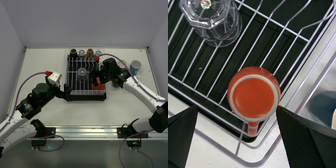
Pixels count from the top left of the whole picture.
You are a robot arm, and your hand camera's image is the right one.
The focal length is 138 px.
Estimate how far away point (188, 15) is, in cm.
17.8
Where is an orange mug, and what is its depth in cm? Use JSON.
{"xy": [253, 94], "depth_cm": 16.5}
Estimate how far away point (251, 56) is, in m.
0.283
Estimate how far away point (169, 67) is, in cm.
30.5
